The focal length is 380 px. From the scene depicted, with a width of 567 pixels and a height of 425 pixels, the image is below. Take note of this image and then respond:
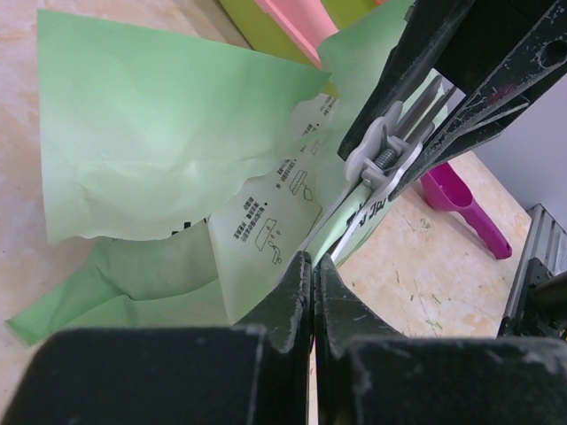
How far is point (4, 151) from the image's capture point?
0.278 m

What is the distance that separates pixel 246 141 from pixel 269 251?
5.6 cm

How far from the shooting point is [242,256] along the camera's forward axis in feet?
0.615

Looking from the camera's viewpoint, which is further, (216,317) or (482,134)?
(216,317)

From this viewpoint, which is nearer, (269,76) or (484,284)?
(269,76)

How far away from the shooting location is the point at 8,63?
31.6 centimetres

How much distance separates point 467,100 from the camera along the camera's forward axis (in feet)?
0.471

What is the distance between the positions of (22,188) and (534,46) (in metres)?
0.304

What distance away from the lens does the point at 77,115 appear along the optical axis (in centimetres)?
15.1

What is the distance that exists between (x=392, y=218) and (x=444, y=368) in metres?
0.451

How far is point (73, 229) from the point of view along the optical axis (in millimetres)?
165

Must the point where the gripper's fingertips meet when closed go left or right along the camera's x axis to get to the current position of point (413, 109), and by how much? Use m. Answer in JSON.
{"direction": "right", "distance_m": 0.050}

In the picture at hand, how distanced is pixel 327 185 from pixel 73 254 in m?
0.177

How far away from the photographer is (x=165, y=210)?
0.171 meters

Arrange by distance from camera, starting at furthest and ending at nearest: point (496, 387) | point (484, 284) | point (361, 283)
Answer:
point (484, 284) > point (361, 283) > point (496, 387)

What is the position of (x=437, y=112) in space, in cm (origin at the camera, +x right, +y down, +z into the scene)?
(7.3, -4.8, 17.6)

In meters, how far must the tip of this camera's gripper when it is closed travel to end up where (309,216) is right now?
0.066

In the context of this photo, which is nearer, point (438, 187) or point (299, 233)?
point (299, 233)

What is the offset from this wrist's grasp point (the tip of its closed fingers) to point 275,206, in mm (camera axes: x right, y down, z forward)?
(-16, -22, 56)

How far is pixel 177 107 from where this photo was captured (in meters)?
0.165

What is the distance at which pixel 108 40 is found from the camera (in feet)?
0.485

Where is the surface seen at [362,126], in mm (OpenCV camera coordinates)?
(34, -37, 163)

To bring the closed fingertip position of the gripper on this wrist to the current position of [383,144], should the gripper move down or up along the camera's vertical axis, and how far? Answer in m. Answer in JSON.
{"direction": "up", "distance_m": 0.050}

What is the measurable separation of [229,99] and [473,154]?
67.1cm

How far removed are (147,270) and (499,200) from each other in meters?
0.628

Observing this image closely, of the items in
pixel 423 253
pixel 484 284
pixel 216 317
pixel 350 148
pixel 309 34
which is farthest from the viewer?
pixel 484 284

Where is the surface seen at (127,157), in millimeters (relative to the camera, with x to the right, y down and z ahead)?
(-63, -23, 161)
